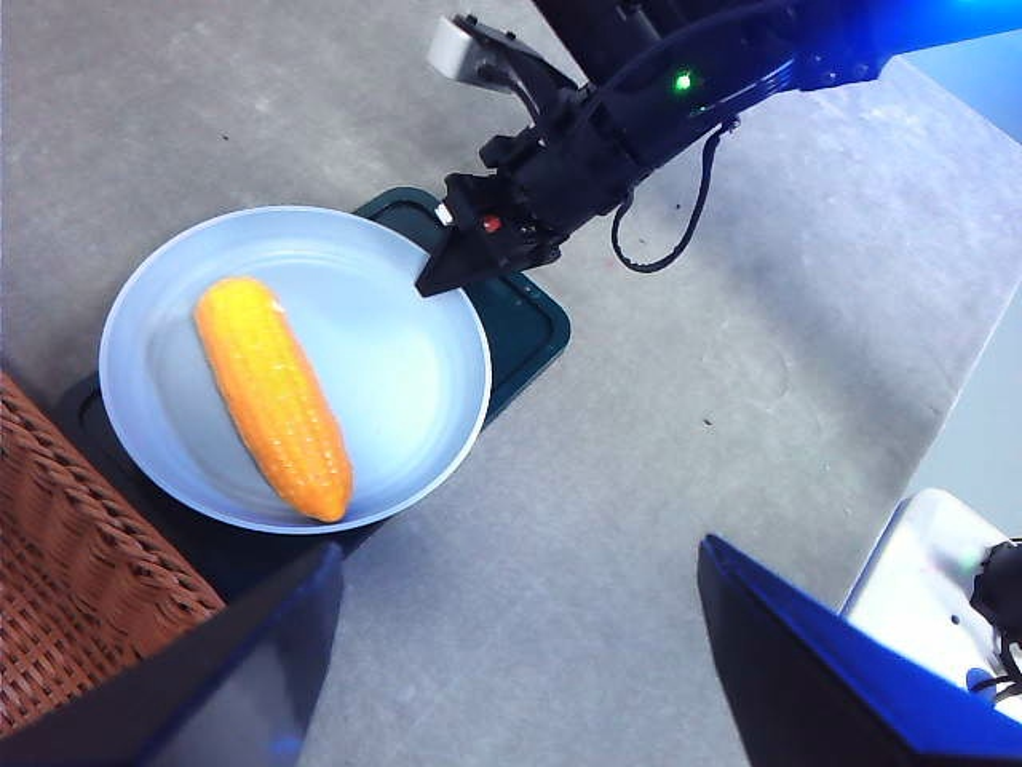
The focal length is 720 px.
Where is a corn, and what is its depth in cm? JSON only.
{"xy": [272, 397], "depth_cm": 37.6}
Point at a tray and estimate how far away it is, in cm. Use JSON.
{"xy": [537, 320], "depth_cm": 49.0}
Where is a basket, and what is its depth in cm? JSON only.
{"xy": [64, 592], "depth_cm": 33.6}
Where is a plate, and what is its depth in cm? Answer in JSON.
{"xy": [400, 350], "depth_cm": 45.1}
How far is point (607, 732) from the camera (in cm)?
37.6
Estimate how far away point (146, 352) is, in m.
0.398
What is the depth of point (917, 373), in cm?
55.5
